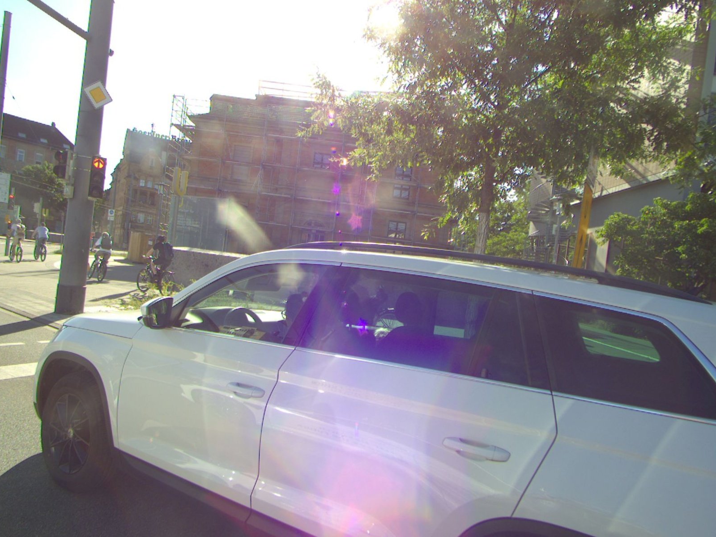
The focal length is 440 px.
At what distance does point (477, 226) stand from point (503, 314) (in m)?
4.28

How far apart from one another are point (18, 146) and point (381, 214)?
73058 mm

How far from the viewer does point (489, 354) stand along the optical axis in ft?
9.95

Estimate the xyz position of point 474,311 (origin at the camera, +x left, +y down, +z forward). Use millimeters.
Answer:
(-475, 171, 1821)

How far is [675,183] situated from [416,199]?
96.3ft

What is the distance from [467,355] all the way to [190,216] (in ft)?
77.8

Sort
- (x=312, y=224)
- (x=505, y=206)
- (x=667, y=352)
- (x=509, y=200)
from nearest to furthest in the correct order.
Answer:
(x=667, y=352), (x=509, y=200), (x=505, y=206), (x=312, y=224)

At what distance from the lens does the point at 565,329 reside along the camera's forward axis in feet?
5.44

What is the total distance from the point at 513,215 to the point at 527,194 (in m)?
0.46

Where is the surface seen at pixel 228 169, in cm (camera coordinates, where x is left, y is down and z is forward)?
(985, -723, 3326)

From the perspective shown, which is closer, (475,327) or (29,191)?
(475,327)

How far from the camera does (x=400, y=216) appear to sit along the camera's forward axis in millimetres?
33435

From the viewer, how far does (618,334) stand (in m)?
1.66

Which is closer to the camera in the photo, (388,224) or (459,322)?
(459,322)

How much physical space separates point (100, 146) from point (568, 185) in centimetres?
870

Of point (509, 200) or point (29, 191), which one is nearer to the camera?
point (509, 200)

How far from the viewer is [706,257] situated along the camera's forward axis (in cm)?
1759

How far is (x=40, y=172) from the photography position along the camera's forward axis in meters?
67.2

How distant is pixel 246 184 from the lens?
3300 centimetres

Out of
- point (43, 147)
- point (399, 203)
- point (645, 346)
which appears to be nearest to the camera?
point (645, 346)

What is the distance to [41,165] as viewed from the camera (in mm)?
75673

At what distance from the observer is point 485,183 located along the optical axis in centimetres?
480

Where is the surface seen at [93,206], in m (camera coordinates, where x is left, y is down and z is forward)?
(5.55, -1.24, 9.08)
